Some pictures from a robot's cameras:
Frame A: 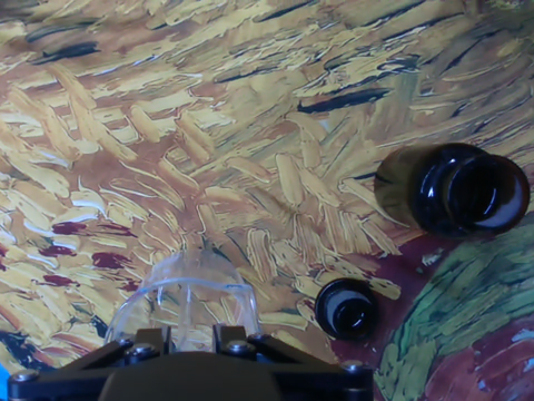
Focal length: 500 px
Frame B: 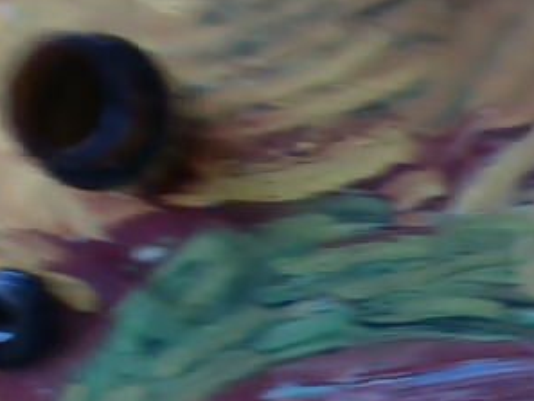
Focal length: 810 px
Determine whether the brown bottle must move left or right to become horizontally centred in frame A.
left

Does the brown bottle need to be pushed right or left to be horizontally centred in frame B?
right

